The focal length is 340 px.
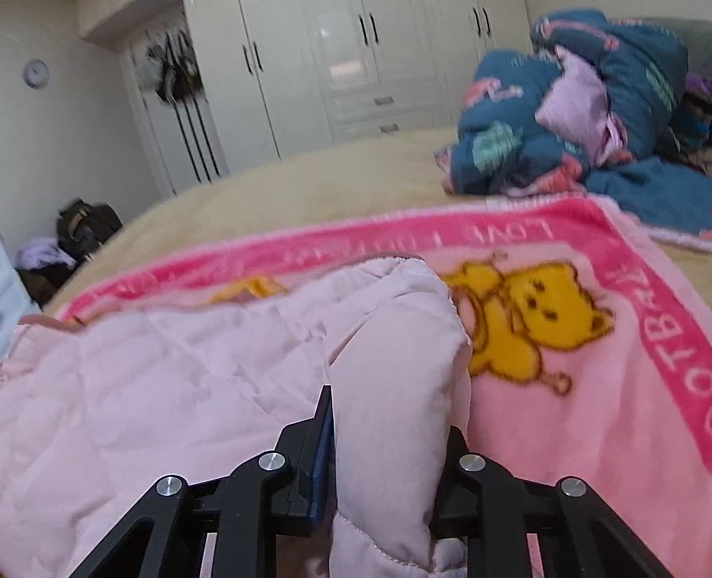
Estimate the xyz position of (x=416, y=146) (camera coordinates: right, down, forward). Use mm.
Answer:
(201, -488, 1080)

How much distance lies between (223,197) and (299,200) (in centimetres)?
40.0

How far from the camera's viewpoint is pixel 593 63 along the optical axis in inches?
20.10

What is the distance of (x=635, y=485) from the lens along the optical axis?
12.7cm

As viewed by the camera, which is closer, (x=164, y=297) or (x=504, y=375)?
(x=504, y=375)

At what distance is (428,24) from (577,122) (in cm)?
196.5

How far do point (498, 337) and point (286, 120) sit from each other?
2.33 m

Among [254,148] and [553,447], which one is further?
[254,148]

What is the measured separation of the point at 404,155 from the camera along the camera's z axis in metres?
0.99

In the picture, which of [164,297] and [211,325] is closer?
[211,325]

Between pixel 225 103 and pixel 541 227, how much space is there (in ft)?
7.73

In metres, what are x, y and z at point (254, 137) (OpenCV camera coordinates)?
(-0.728, -1.095, 2.196)

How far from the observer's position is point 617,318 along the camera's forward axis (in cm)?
23.3

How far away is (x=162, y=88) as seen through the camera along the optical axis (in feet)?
7.58

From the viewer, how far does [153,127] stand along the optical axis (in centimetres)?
255.8

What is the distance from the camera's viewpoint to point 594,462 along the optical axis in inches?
5.97

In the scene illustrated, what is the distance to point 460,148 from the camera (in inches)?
22.33
